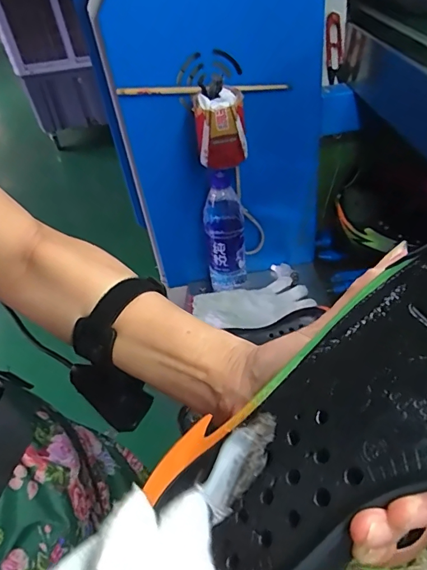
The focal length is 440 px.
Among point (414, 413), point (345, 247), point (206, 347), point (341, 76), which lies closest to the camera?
point (414, 413)

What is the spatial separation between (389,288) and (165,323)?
0.145m

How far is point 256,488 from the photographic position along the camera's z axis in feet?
0.720

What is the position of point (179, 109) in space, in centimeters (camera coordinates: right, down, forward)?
(-4.8, -24.5, 61.5)

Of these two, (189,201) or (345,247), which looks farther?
(345,247)

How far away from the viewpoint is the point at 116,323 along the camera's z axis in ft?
1.010

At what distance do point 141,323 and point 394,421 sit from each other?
171 mm

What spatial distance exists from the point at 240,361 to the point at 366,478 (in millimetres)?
98

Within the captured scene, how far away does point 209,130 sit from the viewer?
0.565 meters

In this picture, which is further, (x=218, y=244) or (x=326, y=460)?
(x=218, y=244)

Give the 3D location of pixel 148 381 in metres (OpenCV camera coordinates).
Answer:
(-0.045, 0.067, 0.306)

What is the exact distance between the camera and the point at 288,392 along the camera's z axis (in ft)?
0.746

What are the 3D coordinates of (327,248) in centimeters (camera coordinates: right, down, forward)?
(23.0, -7.3, 89.2)

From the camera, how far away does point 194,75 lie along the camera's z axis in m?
0.610

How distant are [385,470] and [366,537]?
0.029 meters

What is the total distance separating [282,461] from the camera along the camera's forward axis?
0.713 feet

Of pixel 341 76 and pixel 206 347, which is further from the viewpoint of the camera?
pixel 341 76

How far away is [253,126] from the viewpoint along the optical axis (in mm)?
702

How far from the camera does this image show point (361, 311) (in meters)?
0.218

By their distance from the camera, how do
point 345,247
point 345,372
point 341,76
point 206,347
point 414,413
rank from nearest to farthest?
point 414,413, point 345,372, point 206,347, point 341,76, point 345,247

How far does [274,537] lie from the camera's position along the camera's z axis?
20.3 centimetres

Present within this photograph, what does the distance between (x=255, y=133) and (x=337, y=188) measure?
0.208 metres

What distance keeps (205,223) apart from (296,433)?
52.0 centimetres
